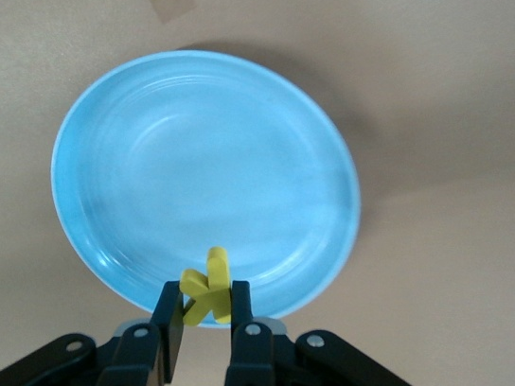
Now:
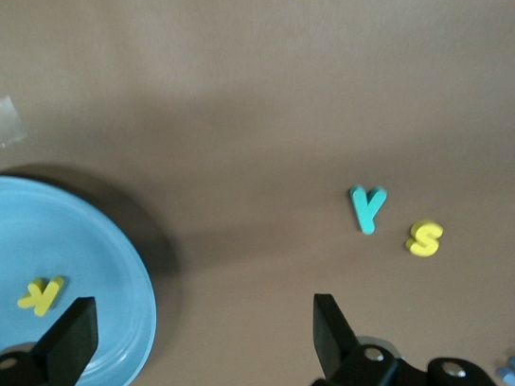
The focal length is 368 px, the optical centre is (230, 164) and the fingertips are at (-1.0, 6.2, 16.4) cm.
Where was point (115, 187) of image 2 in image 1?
[299, 63]
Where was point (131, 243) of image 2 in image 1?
[331, 126]
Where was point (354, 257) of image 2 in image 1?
out of view
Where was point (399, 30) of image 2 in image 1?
out of view
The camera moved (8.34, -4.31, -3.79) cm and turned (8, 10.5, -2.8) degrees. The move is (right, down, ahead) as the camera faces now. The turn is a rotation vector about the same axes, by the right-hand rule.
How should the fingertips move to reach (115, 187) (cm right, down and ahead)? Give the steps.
Match in image 1: (299, 63)
Lens distortion: small
Without the rotation = (299, 63) rotated by (-8, -10.5, 2.8) degrees = (233, 120)
Parallax in x = 233 - 115 = 118 px
Pixels from centre = 233 - 230 = 3 px
Depth = (focal length × move right - pixels from centre × move ahead) / parallax = (368 × 8.34 - 3 × (-3.79)) / 118 = (3069.12 - (-11.37)) / 118 = 3080.49 / 118 = 26.1 cm
Right of the camera = (x - centre x) × depth / focal length = (115 - 230) × 26.1 / 368 = -8.2 cm
Down from the camera = (y - centre y) × depth / focal length = (187 - 164) × 26.1 / 368 = 1.6 cm
From the fingertips = (right, down, depth) - fingertips = (-8.2, 1.6, 26.1) - (-1.0, 6.2, 16.4) = (-7.2, -4.6, 9.7) cm
Would closing now pinch that exact spot? no
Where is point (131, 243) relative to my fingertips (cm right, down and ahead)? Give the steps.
Match in image 1: (331, 126)
Lens distortion: small
Without the rotation = (331, 126) rotated by (-8, -10.5, 2.8) degrees = (261, 181)
Parallax in x = 261 - 131 = 130 px
Pixels from centre = 261 - 230 = 31 px
Depth = (focal length × move right - pixels from centre × move ahead) / parallax = (368 × 8.34 - 31 × (-3.79)) / 130 = (3069.12 - (-117.49)) / 130 = 3186.61 / 130 = 24.5 cm
Right of the camera = (x - centre x) × depth / focal length = (131 - 230) × 24.5 / 368 = -6.6 cm
Down from the camera = (y - centre y) × depth / focal length = (243 - 164) × 24.5 / 368 = 5.3 cm
From the fingertips = (right, down, depth) - fingertips = (-6.6, 5.3, 24.5) - (-1.0, 6.2, 16.4) = (-5.6, -0.9, 8.1) cm
Would closing now pinch that exact spot? no
